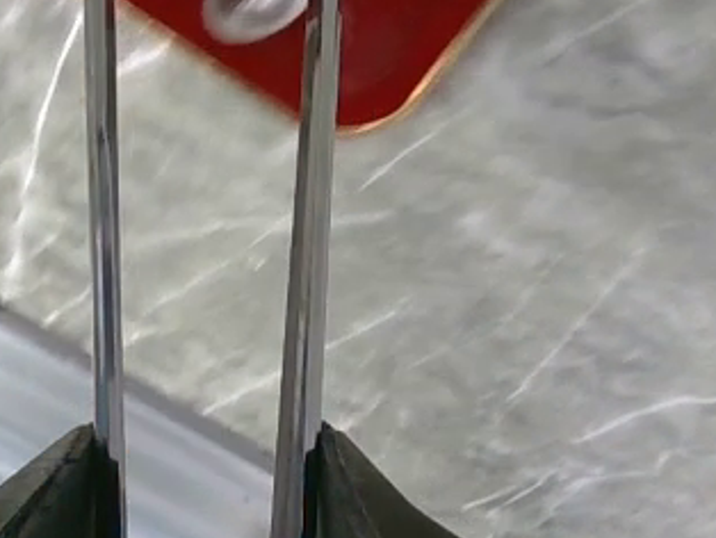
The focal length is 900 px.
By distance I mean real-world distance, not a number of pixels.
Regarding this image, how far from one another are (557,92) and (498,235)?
53 mm

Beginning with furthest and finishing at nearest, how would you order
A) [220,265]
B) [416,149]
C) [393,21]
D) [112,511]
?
[220,265]
[416,149]
[393,21]
[112,511]

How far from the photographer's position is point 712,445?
0.369 meters

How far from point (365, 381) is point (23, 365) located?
14.0 cm

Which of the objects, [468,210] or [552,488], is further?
[552,488]

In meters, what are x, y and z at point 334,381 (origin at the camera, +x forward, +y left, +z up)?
(0.357, 0.010, -0.045)

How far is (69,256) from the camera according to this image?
33.2 cm

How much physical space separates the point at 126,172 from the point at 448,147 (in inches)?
4.41

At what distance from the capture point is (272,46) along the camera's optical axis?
0.286 m

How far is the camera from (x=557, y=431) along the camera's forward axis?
14.45 inches

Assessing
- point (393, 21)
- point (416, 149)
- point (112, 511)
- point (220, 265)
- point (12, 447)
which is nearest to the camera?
point (112, 511)

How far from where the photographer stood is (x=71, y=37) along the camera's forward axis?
0.961ft

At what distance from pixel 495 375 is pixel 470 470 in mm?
49

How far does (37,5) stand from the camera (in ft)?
0.946

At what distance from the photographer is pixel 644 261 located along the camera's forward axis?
1.084 ft

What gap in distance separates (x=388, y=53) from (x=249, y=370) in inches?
5.34

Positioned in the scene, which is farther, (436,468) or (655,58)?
(436,468)

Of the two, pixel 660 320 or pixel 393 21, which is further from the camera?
pixel 660 320

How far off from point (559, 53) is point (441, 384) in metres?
0.131

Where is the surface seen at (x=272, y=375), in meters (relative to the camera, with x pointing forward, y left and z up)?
(0.355, 0.034, -0.042)

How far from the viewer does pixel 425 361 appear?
0.352 meters

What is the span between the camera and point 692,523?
15.30 inches

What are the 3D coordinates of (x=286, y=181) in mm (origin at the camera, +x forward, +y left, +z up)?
(318, 26, 30)
